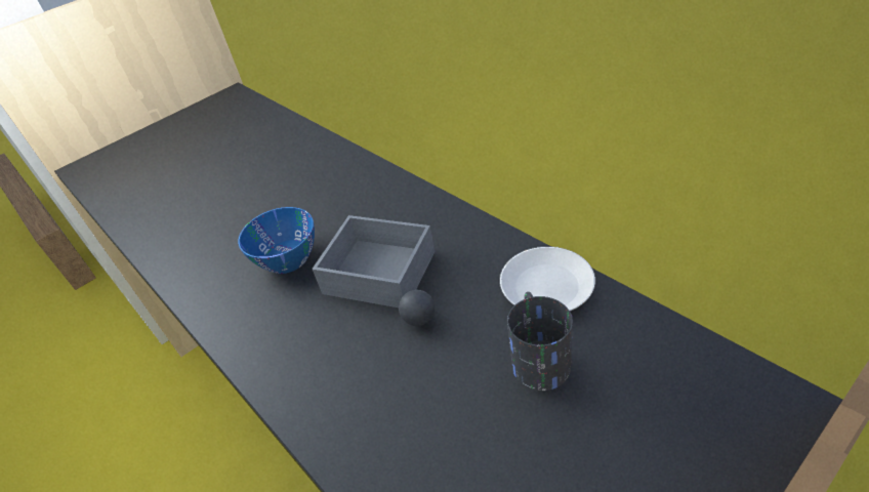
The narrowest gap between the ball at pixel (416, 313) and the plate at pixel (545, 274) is 11.1 centimeters.
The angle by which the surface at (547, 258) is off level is 29 deg.
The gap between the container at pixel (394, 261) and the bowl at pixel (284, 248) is 4.3 centimeters.
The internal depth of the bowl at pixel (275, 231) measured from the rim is 6.0 centimeters.
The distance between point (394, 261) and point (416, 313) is 17.1 centimeters.
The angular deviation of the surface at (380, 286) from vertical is 0 deg.
